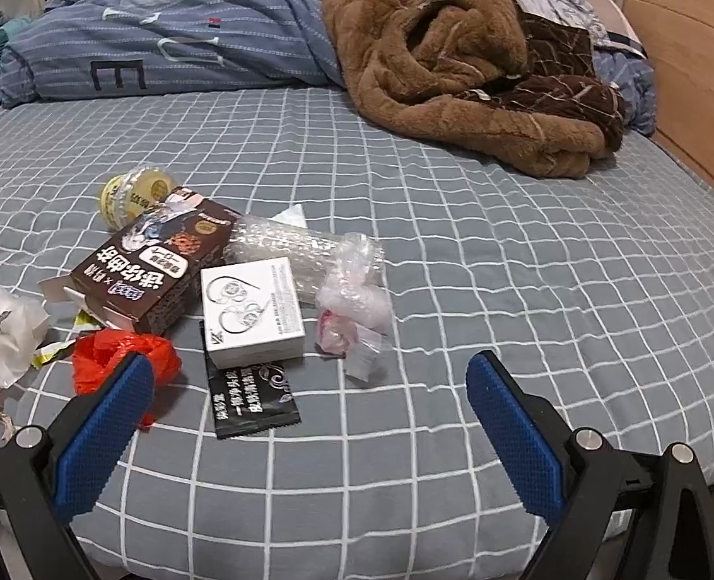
<question>Is point (457, 404) nearer than 21 centimetres to the camera or not?
a. No b. Yes</question>
<answer>a.</answer>
<question>From where this photo was taken, how far away is point (392, 277)?
a. 38.9 centimetres b. 78.6 centimetres</question>
<answer>a.</answer>
<question>Which of these is closer to the viewer: point (176, 224) or point (43, 132)?
a. point (43, 132) b. point (176, 224)</question>
<answer>b.</answer>
<question>Depth to point (620, 86), please.
a. 77.9 centimetres b. 109.6 centimetres c. 154.2 centimetres</question>
<answer>a.</answer>
<question>Point (587, 91) or point (303, 255): which one is nearer the camera?
a. point (303, 255) b. point (587, 91)</question>
<answer>a.</answer>
